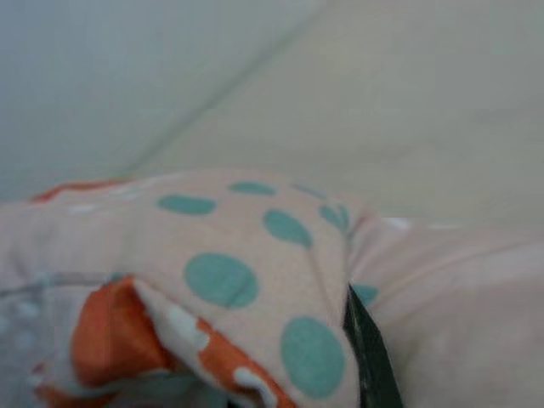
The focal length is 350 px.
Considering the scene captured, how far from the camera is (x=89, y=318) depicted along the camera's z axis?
0.070m

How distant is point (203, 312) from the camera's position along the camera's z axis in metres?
0.062

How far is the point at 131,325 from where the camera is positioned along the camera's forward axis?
65 millimetres

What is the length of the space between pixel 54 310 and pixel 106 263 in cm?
1.8

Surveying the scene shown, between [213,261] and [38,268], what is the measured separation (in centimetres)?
4.9

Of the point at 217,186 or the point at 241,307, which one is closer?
the point at 241,307

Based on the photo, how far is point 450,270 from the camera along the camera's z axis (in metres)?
0.099

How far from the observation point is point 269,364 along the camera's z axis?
0.193 feet

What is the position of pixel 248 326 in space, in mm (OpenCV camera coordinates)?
(-5, 22, 61)

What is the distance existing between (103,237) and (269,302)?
0.043 m

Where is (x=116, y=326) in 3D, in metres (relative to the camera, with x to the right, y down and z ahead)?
(-0.030, 0.023, 0.066)

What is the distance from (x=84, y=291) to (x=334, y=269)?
0.176 feet

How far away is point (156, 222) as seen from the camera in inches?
3.03

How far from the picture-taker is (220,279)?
64 mm

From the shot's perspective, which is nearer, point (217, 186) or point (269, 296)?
point (269, 296)

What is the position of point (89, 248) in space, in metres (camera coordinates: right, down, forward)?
(-0.042, 0.010, 0.079)

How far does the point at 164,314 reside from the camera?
6.2cm

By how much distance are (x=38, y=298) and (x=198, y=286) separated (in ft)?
0.155

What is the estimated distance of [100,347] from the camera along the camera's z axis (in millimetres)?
67

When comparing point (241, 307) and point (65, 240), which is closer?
point (241, 307)

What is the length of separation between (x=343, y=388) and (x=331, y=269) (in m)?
0.023
